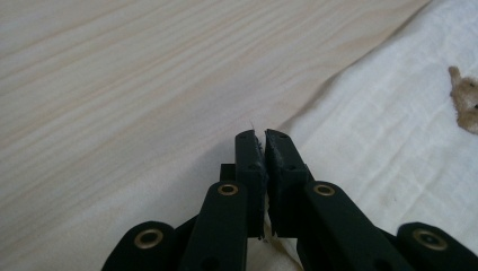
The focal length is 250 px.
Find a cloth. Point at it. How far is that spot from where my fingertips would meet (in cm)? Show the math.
Where the fingertips would meet: at (259, 151), depth: about 11.4 cm
Cloth: at (395, 140), depth: about 12.4 cm
Ahead = object depth - fingertip depth = 12.4 - 11.4 = 1.0 cm
Right of the fingertips: about 7.0 cm
Down from the fingertips: about -0.5 cm
Straight-line distance = sqrt(ahead^2 + right^2 + down^2) = sqrt(1.0^2 + 7.0^2 + (-0.5)^2) = 7.1 cm
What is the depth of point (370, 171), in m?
0.118
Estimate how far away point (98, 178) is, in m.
0.112
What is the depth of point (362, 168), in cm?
11.8
